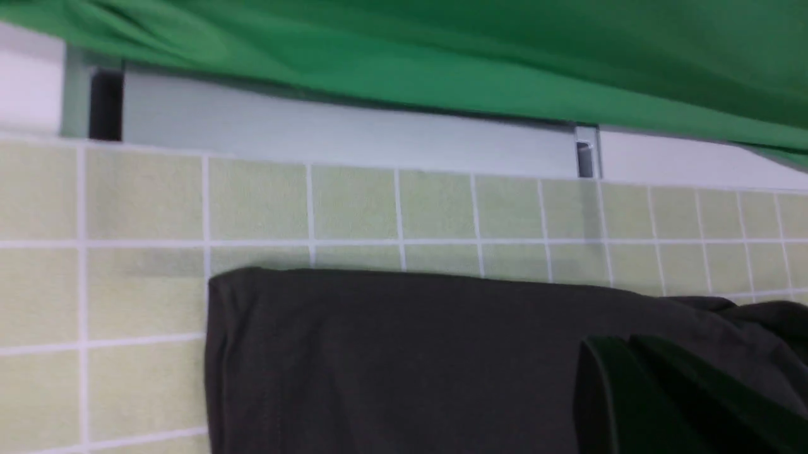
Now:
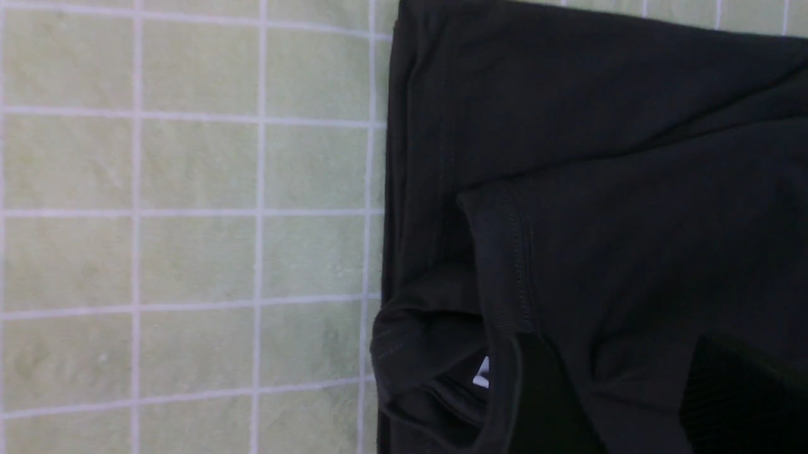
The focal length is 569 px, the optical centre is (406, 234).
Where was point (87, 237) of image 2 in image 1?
out of view
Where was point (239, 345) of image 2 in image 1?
out of view
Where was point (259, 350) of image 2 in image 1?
out of view
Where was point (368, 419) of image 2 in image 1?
out of view
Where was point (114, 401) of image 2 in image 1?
out of view
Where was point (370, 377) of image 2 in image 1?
out of view
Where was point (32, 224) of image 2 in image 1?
out of view
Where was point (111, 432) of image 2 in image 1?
out of view
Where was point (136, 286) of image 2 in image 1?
out of view
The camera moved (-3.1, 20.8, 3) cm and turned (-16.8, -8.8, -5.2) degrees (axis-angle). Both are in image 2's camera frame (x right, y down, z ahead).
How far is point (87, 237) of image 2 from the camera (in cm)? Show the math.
Match in image 1: out of view, so can't triangulate
Depth ~ 22.4 cm
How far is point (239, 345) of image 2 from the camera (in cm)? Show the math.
Match in image 1: out of view, so can't triangulate
Depth ~ 24.5 cm
